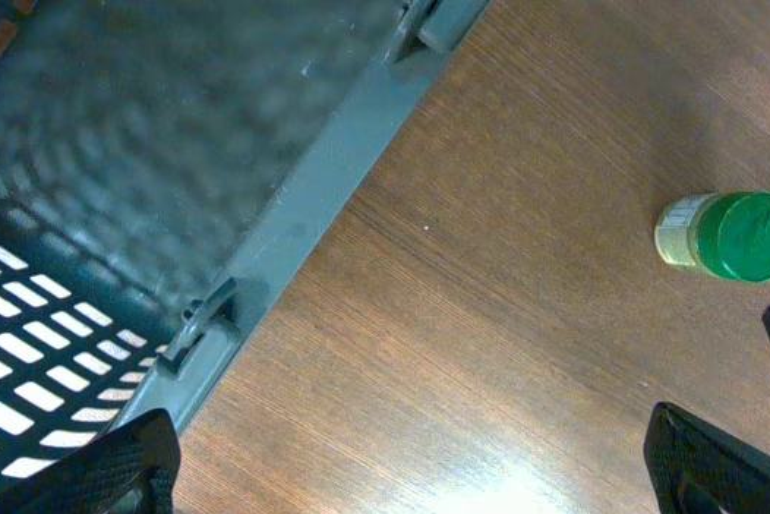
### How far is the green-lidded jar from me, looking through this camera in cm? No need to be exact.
34

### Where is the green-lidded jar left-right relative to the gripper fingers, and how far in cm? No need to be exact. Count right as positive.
23

